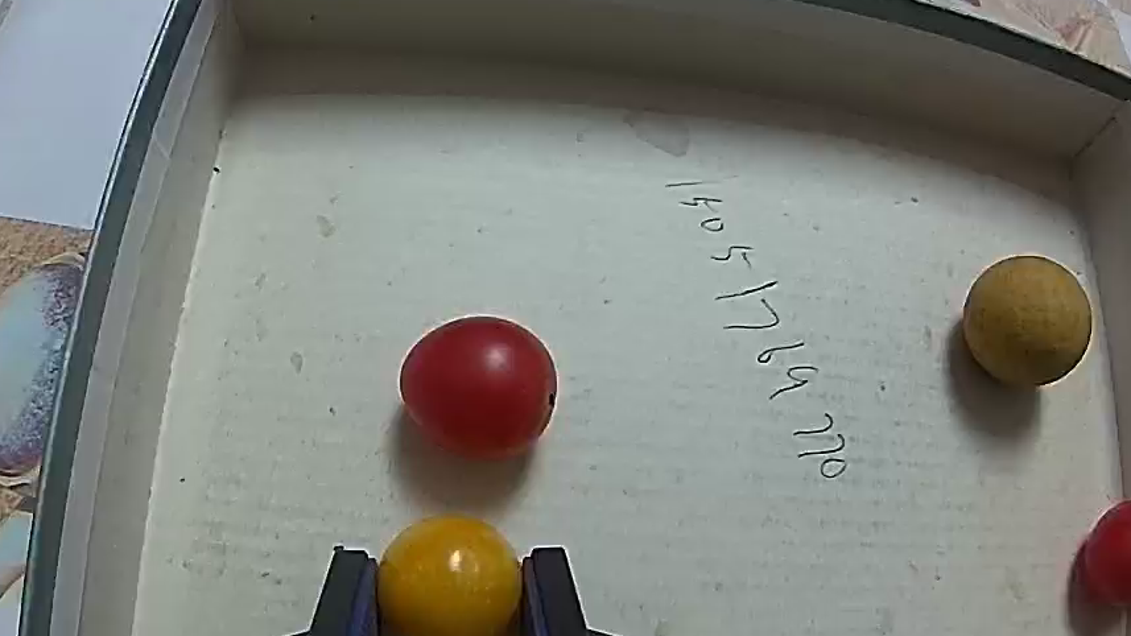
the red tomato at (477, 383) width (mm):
24
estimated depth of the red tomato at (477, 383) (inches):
5
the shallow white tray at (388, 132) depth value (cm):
16
